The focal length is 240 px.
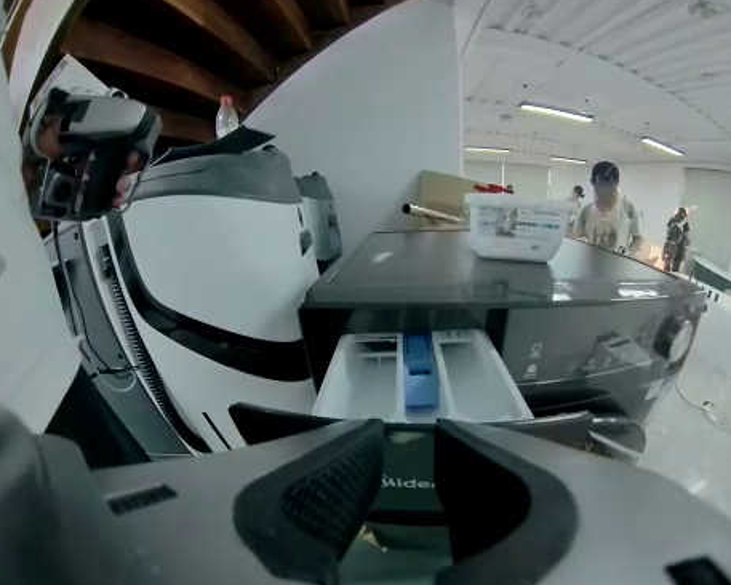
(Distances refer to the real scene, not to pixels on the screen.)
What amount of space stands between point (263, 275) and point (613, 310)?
0.524 m

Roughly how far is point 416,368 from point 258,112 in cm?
181.1

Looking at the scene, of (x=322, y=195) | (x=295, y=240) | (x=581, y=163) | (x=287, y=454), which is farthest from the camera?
(x=581, y=163)

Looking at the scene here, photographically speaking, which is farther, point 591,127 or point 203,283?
point 591,127

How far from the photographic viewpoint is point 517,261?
12.64 inches

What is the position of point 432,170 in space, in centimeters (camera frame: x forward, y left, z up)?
(141.4, -40.8, 79.5)

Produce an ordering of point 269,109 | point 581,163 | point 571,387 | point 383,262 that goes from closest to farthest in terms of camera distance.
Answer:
1. point 571,387
2. point 383,262
3. point 269,109
4. point 581,163

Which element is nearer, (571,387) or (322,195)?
(571,387)

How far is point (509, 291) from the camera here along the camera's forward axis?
0.217 metres

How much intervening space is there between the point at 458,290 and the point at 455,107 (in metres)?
1.620

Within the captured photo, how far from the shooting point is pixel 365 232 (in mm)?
1587

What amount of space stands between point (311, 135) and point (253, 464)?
67.15 inches

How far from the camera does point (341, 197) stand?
151.9 centimetres

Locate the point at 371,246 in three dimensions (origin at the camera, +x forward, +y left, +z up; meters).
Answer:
(0.489, -0.012, 0.093)

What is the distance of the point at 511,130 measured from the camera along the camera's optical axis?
3.268m

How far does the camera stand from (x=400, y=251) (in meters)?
0.428

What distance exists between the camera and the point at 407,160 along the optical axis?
140.7 cm

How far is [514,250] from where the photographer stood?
0.316m

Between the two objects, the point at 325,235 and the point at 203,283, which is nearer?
the point at 203,283

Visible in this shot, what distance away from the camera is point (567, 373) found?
19.7cm

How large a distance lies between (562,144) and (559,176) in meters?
0.704

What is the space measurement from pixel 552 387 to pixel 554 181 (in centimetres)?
563.8

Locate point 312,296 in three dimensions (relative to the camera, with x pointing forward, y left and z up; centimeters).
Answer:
(25.4, 5.5, -0.4)
